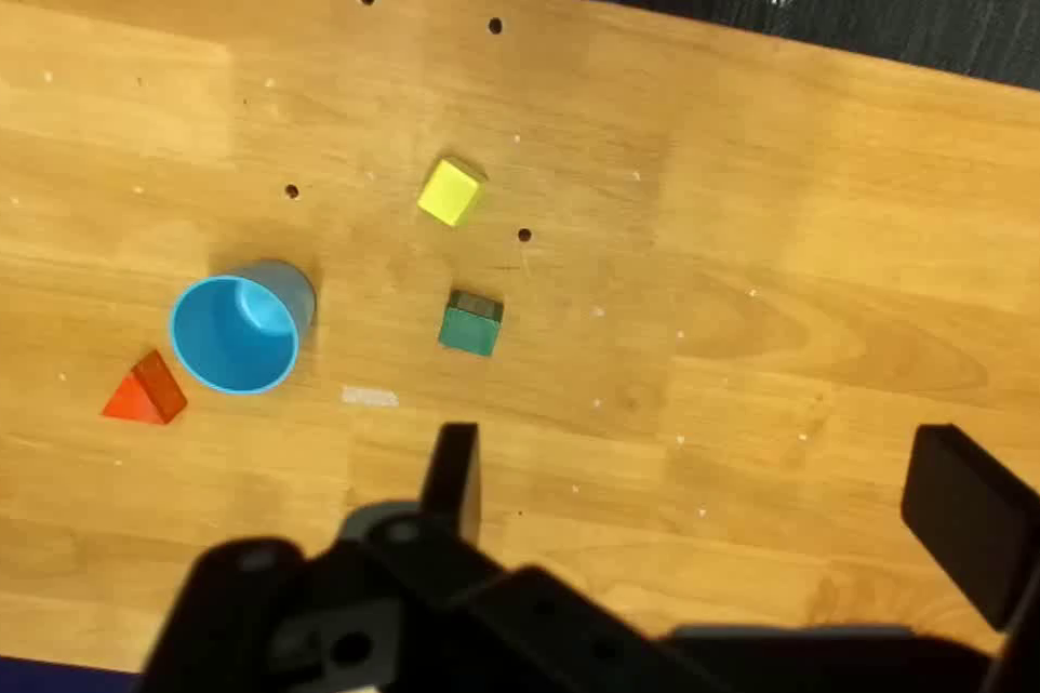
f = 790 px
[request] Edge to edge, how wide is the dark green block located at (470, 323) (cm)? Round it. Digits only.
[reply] 4
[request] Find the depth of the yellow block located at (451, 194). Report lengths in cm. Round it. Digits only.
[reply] 51
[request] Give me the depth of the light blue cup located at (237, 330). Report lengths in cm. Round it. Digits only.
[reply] 53
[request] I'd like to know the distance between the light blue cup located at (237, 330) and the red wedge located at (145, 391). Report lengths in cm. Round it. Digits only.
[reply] 9
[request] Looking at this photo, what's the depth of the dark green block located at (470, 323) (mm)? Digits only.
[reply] 522
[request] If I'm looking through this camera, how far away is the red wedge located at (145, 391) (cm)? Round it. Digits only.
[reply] 56
